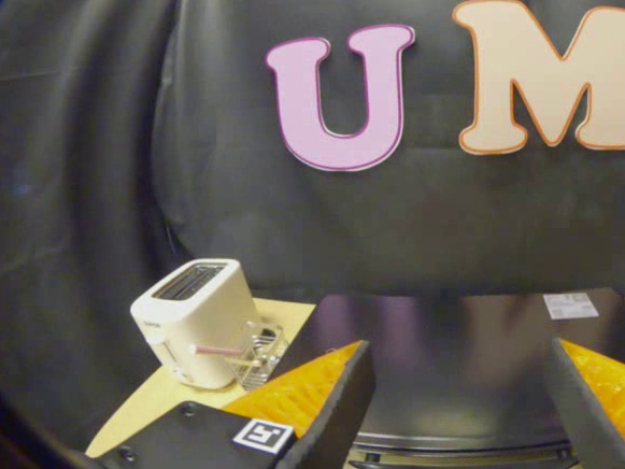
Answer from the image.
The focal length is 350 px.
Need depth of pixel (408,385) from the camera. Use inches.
Approximately 8.6 in.
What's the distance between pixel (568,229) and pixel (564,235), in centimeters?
Approximately 1.4 cm.
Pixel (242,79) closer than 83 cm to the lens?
Yes.
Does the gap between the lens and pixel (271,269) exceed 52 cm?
Yes.
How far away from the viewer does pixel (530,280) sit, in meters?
Approximately 0.552 m.
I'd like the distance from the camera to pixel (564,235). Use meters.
Approximately 0.495 m.
